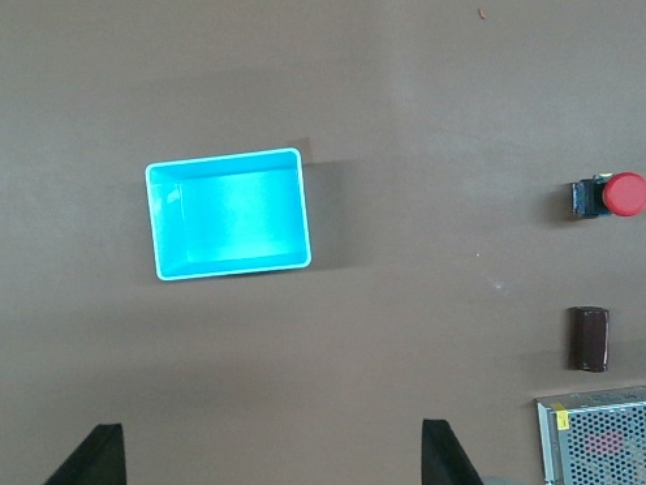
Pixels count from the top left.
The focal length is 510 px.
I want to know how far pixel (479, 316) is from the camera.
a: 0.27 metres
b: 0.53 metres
b
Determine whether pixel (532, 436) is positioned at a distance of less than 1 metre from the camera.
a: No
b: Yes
b
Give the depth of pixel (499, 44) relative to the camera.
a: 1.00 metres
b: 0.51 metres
b
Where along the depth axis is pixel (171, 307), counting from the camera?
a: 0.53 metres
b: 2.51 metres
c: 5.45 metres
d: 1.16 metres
a
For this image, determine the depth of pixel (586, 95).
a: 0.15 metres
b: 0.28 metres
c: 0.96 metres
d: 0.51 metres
d
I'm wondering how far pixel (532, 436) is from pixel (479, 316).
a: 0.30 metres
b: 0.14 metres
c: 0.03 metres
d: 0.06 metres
b
